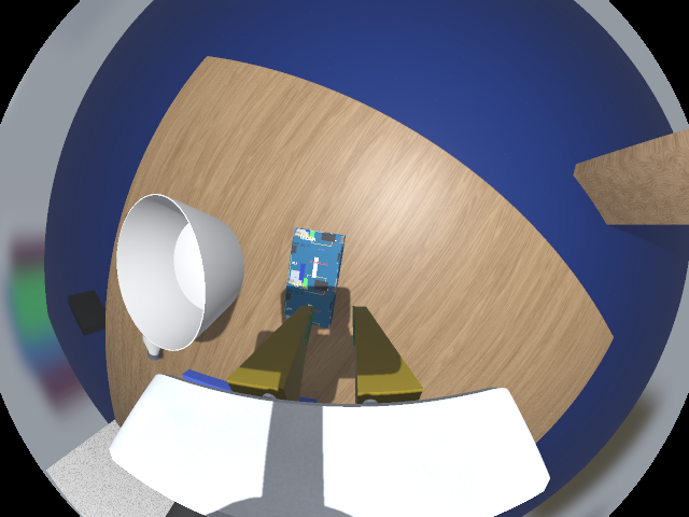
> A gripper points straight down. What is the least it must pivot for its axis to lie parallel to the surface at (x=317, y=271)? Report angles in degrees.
approx. 90 degrees
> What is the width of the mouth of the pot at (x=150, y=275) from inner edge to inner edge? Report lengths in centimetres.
approx. 20 centimetres
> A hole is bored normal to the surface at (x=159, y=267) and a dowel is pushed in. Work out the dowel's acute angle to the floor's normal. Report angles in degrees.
approx. 79 degrees
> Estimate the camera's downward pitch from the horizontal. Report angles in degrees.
approx. 82 degrees
